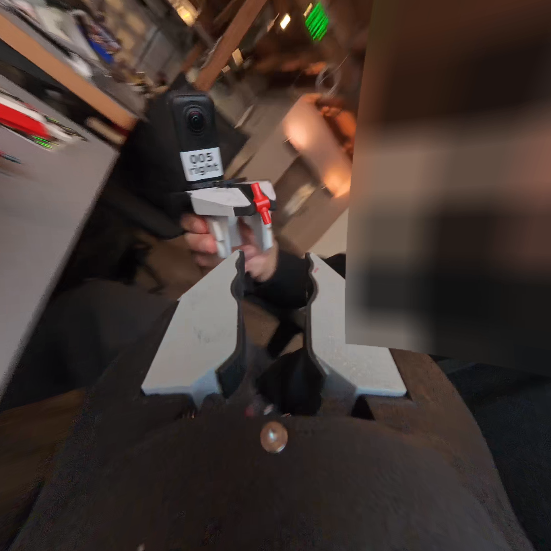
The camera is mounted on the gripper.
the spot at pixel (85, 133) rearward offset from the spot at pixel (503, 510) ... 42 cm
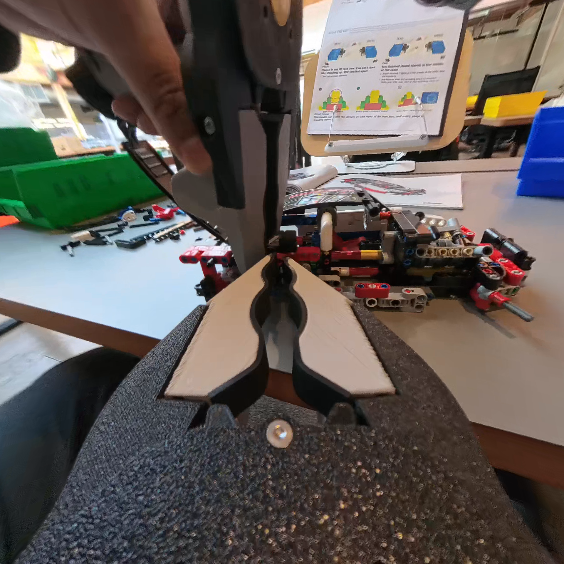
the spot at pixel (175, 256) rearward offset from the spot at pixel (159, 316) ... 10 cm
